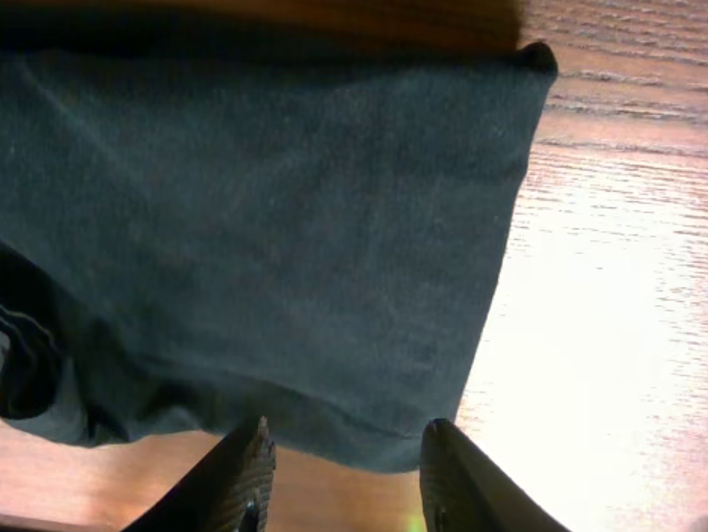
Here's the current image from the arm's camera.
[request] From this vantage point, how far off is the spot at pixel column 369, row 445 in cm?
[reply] 22.8 cm or so.
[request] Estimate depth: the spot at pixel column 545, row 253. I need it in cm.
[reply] Close to 17.8 cm.
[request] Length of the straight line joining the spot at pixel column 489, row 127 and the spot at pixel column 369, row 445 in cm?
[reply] Close to 15.4 cm.
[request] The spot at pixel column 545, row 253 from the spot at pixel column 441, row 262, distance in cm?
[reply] I'd say 4.1 cm.
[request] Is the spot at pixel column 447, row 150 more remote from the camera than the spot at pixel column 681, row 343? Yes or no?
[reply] no
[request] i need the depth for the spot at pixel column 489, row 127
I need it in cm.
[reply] 14.1 cm or so.
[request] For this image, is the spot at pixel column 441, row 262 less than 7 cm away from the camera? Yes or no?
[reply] no
